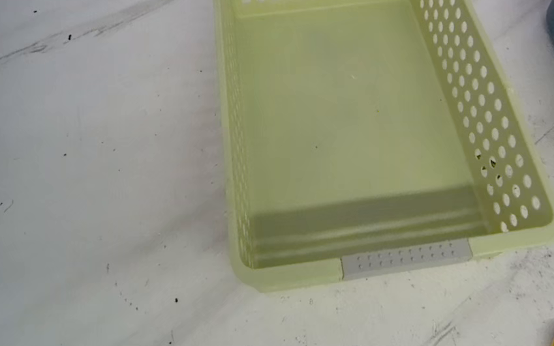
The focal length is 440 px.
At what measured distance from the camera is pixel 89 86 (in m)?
0.43

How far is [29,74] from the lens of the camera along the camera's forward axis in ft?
1.44

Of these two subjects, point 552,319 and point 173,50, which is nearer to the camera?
point 552,319

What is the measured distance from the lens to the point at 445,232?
1.148 ft

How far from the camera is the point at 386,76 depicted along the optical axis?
1.354ft

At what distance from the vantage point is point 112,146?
40.1 centimetres

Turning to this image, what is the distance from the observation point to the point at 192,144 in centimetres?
39.7

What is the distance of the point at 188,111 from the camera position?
0.41 metres

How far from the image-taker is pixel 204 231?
1.195ft

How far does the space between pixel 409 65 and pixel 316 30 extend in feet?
0.33

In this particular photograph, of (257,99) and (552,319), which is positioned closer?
(552,319)

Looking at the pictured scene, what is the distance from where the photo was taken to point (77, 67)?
440 millimetres

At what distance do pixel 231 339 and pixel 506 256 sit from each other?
0.22 meters

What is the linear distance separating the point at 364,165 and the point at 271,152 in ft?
0.27

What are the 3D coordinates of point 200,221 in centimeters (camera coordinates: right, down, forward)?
(-6.1, 3.4, 36.8)

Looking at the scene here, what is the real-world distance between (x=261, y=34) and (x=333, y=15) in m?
0.08

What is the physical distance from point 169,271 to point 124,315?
0.134 feet

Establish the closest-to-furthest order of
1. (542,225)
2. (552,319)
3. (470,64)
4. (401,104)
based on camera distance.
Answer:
1. (542,225)
2. (552,319)
3. (470,64)
4. (401,104)

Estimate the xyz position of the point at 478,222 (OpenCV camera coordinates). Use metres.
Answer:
(0.163, 0.036, 0.351)

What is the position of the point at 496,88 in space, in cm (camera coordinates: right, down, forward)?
(16.7, -6.0, 31.9)

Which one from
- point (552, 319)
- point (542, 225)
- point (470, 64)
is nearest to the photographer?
point (542, 225)

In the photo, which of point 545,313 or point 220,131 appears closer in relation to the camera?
point 545,313

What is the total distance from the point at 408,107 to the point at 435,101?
27 millimetres
